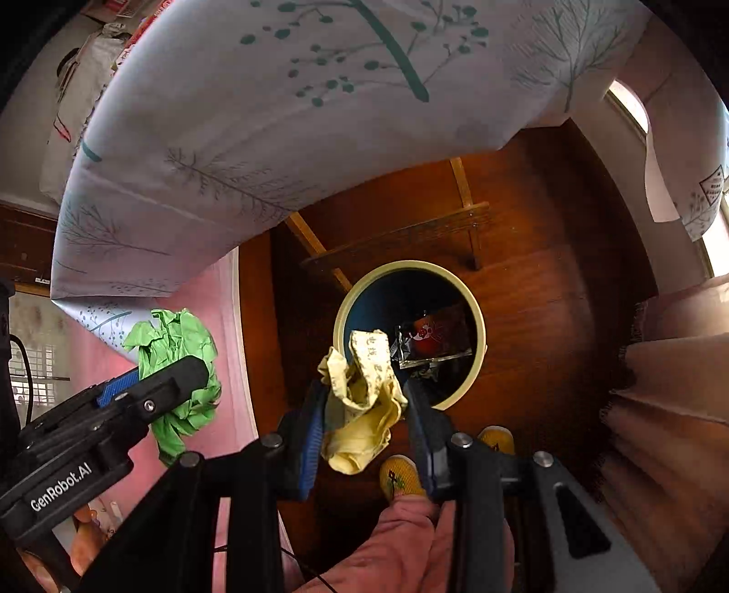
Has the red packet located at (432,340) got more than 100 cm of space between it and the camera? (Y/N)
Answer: N
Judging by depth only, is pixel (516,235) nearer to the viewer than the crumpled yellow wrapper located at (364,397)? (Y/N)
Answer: N
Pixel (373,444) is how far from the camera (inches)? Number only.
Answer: 4.2
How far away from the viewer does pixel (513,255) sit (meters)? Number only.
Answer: 0.570
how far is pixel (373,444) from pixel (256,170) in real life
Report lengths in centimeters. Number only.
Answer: 14.8
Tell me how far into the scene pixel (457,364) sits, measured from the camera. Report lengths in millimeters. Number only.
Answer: 539
